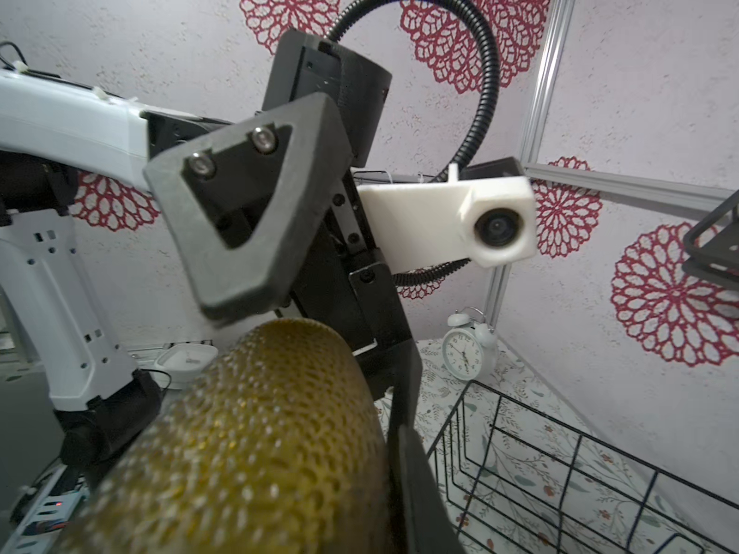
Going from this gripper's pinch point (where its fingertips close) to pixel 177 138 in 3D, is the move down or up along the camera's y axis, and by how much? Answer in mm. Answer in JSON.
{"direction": "up", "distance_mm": 143}

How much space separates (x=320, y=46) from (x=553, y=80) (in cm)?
72.1

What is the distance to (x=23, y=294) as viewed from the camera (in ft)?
1.075

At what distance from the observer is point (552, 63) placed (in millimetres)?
654

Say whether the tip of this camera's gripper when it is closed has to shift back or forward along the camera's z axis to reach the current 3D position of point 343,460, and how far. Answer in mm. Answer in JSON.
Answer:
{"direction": "back", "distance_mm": 35}

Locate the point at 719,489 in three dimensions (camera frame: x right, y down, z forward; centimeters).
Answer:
(50.9, 28.8, 42.2)

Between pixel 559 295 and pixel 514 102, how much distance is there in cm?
42.7

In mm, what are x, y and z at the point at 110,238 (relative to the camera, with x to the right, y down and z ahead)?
(-493, -69, 623)

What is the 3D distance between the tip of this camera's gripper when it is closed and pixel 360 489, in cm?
3.8

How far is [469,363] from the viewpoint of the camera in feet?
2.100

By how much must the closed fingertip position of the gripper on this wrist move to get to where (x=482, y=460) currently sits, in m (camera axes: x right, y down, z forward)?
(0.181, 0.232, 0.407)

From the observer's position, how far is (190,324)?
0.718 metres

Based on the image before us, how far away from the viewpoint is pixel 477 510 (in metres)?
0.430

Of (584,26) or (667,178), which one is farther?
(584,26)

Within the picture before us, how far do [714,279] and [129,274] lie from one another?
0.950m

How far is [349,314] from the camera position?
158 millimetres

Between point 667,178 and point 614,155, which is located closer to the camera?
point 667,178

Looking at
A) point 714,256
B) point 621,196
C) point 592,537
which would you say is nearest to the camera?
point 714,256

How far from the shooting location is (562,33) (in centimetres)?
63.1

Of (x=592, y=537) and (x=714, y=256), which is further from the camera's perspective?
(x=592, y=537)

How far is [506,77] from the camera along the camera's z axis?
2.199 feet

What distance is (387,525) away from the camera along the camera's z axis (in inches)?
2.58

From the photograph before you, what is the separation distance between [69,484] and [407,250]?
0.570 m

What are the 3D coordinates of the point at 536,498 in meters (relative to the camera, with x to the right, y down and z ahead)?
(0.247, 0.304, 0.445)

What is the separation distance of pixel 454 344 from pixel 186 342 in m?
0.600

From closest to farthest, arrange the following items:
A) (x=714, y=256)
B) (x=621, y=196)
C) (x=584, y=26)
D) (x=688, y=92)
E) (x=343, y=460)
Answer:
(x=343, y=460), (x=714, y=256), (x=688, y=92), (x=621, y=196), (x=584, y=26)

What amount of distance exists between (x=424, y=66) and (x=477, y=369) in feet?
1.947
